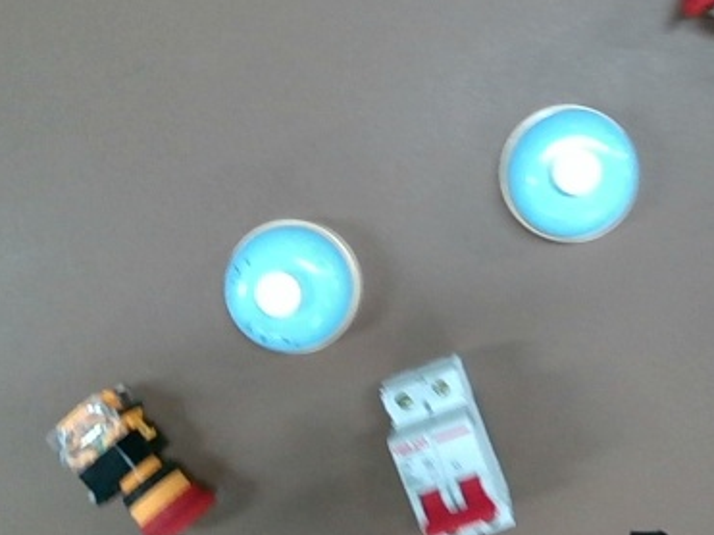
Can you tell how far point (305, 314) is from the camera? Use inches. 13.3 in
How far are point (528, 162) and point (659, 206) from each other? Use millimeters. 75 mm
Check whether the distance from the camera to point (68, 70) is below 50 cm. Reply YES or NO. YES
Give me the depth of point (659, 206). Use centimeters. 34.5 cm
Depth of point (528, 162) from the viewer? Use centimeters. 32.4 cm
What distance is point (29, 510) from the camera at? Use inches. 15.9 in
